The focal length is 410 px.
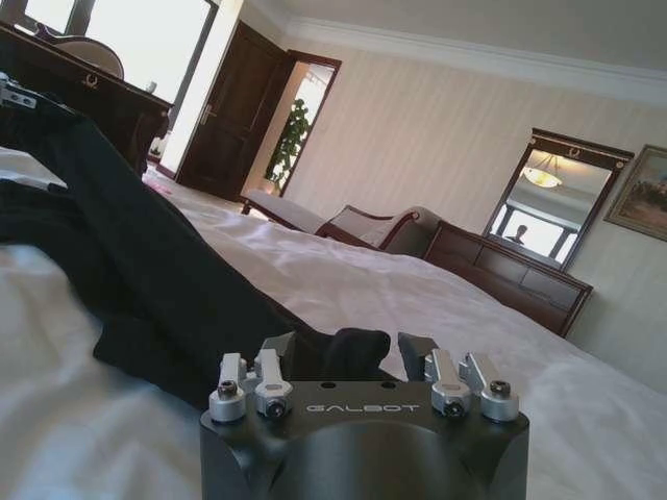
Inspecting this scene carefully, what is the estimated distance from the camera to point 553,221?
10.519 feet

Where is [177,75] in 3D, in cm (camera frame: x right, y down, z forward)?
(-187.3, -220.0, 502.4)

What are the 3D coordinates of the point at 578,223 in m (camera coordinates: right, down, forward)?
(1.916, -0.225, 3.103)

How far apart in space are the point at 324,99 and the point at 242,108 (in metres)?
1.050

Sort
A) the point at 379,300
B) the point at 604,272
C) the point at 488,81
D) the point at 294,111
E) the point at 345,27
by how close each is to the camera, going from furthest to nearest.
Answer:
1. the point at 294,111
2. the point at 345,27
3. the point at 488,81
4. the point at 604,272
5. the point at 379,300

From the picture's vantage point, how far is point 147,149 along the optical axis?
3339 mm

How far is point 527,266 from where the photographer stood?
9.388 feet

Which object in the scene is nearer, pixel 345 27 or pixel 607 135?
pixel 607 135

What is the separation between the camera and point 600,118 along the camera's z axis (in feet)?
10.301

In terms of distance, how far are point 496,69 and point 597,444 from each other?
3.881 m

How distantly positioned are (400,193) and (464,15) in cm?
160.5

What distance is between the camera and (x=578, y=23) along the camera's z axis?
2.826 metres

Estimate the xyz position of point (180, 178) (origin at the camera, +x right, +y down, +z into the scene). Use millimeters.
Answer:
(-1758, -881, 4835)

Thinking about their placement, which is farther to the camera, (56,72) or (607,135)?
(607,135)

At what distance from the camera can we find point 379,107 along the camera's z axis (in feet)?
14.154

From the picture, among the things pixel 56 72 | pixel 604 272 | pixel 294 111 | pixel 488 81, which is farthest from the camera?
pixel 294 111

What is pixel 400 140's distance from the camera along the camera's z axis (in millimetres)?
4123

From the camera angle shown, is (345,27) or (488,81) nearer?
(488,81)

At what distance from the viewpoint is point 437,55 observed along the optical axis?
400.4 centimetres

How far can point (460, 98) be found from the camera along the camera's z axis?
3814mm

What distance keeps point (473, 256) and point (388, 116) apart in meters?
1.921

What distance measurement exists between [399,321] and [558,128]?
134.15 inches

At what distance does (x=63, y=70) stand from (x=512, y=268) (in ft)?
10.787
